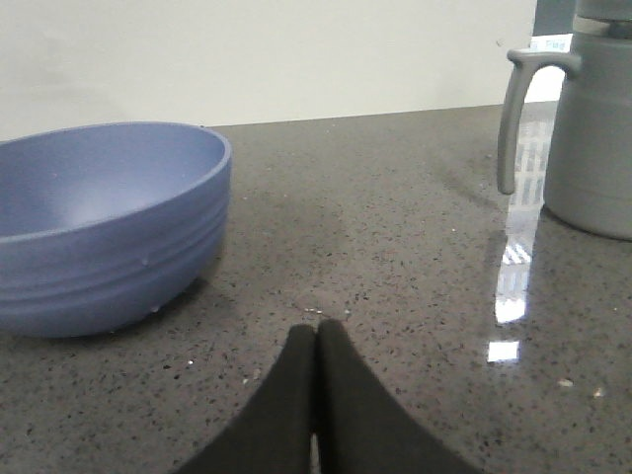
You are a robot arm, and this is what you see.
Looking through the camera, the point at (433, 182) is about 38.2 cm away.
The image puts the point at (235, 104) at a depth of 54.3 cm.
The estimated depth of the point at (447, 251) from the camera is 28.8 cm.
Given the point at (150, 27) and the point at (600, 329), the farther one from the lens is the point at (150, 27).
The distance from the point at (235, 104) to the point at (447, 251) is 34.2 cm.
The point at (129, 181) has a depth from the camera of 31.3 cm.
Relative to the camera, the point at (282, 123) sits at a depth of 54.6 cm.
